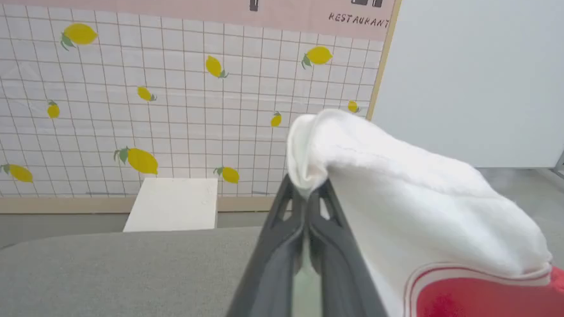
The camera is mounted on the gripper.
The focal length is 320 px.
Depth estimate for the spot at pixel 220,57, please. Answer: 32.7 in
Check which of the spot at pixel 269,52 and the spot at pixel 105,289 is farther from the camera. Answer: the spot at pixel 269,52
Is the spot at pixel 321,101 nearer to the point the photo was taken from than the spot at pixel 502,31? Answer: yes
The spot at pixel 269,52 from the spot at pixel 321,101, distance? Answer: 8.3 in
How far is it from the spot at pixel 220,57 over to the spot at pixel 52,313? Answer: 25.9 in
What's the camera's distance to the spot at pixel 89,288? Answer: 15.8 in
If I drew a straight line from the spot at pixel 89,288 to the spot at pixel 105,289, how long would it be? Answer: 0.8 in
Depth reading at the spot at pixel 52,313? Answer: 14.5 in
